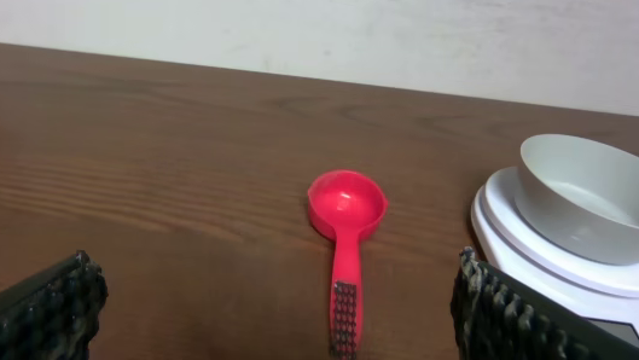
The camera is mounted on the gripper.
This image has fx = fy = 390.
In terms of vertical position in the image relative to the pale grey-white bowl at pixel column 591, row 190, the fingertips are further down.
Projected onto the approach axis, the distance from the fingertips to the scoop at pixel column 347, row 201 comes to 218mm.
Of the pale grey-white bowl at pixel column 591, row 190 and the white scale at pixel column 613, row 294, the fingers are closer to the white scale.
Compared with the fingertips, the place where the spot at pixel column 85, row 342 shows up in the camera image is lower.
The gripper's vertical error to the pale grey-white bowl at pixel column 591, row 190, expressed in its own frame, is 115mm down.
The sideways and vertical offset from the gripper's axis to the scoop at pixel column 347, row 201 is 58mm right and 126mm down.
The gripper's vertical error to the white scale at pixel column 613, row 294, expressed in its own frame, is 144mm down.
